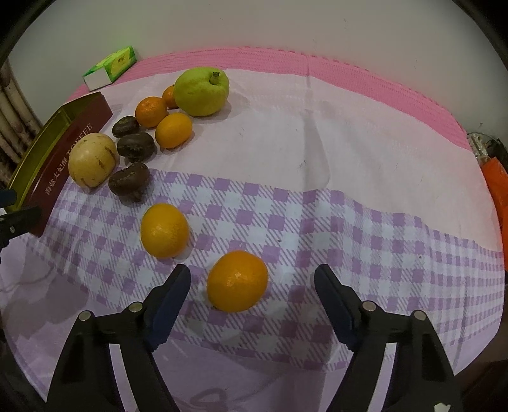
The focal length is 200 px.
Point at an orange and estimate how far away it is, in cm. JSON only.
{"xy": [237, 282], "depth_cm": 10.2}
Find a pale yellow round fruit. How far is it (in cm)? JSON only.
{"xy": [94, 156], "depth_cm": 14.0}
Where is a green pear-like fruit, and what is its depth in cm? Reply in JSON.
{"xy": [202, 89], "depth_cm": 16.2}
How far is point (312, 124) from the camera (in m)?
0.20
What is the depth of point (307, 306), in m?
0.12
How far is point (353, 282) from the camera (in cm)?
12.6
